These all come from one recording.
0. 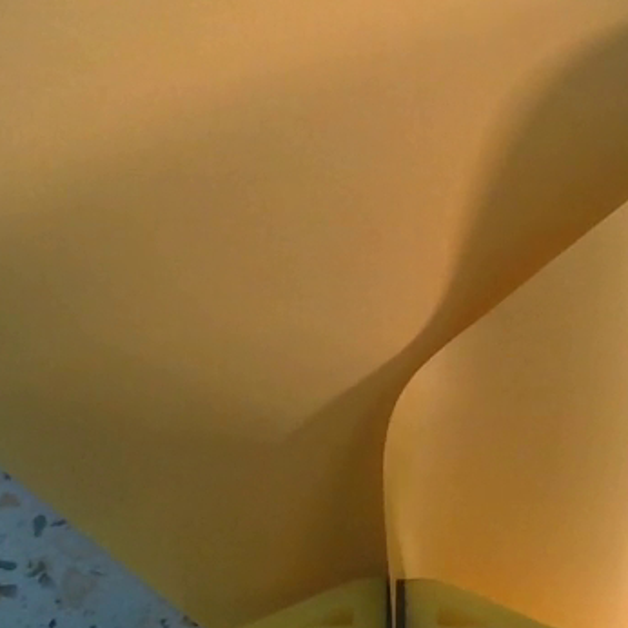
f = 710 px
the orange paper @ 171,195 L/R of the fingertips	left
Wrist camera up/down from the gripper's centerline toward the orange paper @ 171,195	up
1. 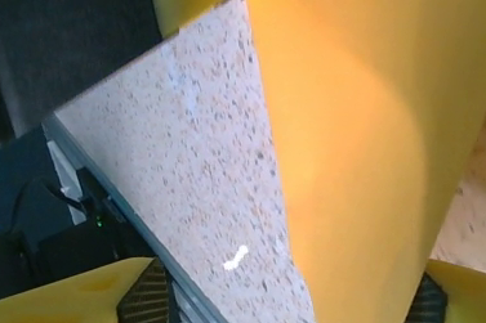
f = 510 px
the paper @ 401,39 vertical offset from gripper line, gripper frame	36 mm up
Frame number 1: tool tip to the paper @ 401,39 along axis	32 mm
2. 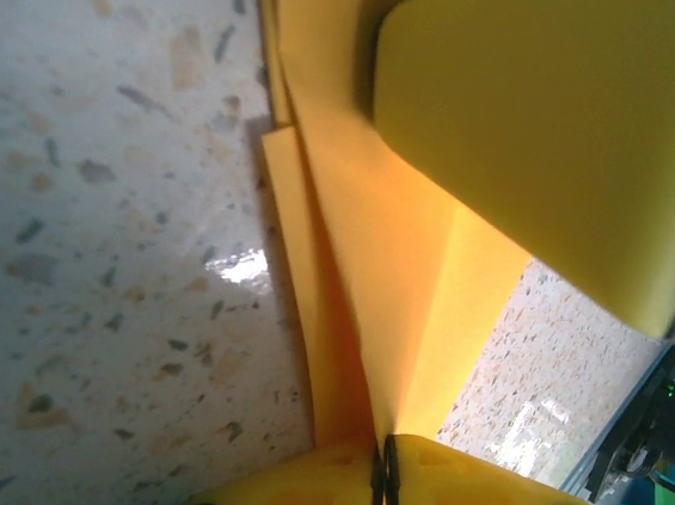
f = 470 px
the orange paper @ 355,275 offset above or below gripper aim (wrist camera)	43 mm up
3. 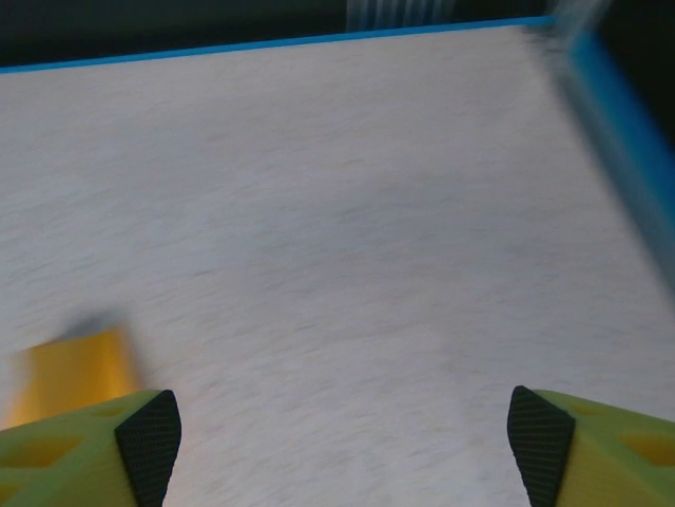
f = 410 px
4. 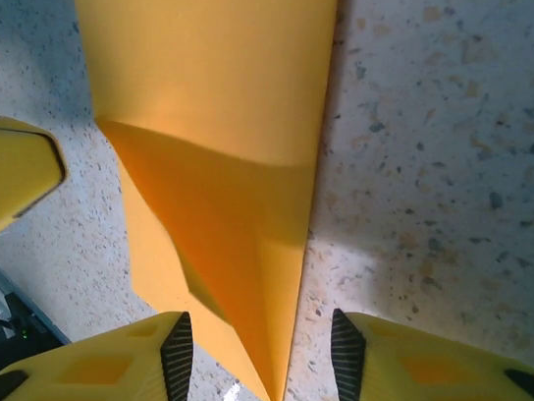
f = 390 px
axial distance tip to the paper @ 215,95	40 mm
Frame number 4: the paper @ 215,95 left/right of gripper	left
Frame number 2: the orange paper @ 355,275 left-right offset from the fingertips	5 mm left
